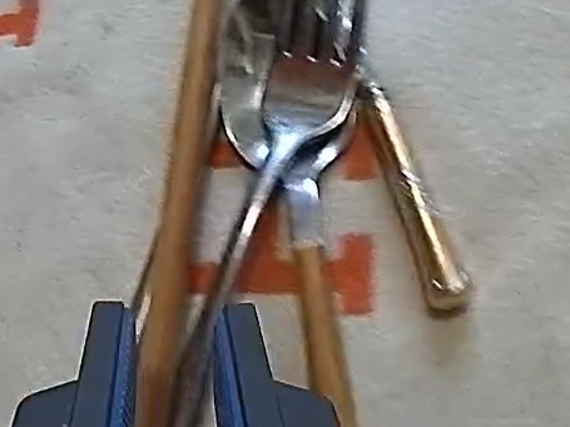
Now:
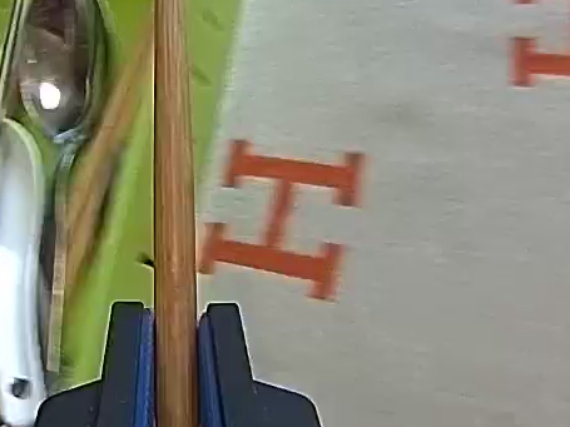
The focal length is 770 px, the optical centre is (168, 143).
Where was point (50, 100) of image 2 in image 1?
out of view
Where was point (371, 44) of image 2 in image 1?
out of view
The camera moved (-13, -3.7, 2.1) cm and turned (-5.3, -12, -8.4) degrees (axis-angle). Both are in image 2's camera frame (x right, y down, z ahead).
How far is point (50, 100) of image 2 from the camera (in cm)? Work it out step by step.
In image 1: out of view, so can't triangulate
Estimated depth: about 27.7 cm
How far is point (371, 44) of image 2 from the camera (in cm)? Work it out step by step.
In image 1: out of view, so can't triangulate
Estimated depth: about 24.3 cm
